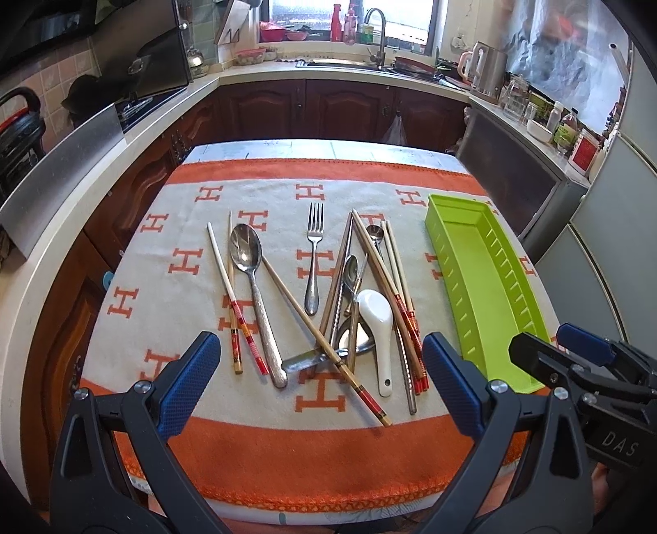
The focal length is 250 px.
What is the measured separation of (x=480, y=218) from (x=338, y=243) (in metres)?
0.249

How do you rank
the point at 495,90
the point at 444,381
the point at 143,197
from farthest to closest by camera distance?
1. the point at 495,90
2. the point at 143,197
3. the point at 444,381

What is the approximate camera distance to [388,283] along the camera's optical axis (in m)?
0.283

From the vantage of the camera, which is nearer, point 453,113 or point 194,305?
point 194,305

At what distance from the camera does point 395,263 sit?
0.310 metres

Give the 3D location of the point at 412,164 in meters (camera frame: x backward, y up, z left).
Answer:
(-0.497, 0.202, -0.195)

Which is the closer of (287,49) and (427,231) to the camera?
(427,231)

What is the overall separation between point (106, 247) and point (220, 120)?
0.763m

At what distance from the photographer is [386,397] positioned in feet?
0.687

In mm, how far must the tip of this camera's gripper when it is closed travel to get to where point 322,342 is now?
108

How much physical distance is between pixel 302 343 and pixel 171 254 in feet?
0.716

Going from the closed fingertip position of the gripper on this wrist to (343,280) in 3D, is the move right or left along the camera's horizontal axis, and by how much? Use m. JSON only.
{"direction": "right", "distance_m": 0.023}

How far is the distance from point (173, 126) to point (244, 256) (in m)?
0.508

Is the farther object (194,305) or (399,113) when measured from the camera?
(399,113)

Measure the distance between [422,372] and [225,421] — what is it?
194 millimetres

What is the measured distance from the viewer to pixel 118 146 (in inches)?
13.72

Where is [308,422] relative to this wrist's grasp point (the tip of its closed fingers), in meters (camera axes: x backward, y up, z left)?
(-0.062, -0.113, 0.012)

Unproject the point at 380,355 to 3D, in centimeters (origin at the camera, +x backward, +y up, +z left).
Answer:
(-22.9, -9.5, -5.7)

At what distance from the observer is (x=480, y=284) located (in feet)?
0.968

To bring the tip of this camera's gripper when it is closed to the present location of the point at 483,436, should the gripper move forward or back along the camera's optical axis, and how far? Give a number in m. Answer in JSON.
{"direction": "back", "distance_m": 0.085}

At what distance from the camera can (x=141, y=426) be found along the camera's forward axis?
47 millimetres

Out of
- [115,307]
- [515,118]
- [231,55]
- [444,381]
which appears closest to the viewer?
[444,381]

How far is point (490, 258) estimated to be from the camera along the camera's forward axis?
32.7 cm

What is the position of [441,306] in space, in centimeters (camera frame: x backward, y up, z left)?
(-27.6, -5.8, -14.4)

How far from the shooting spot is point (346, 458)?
0.170 meters

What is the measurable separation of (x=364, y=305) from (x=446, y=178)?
36.9 cm

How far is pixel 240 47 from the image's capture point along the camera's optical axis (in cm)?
90.8
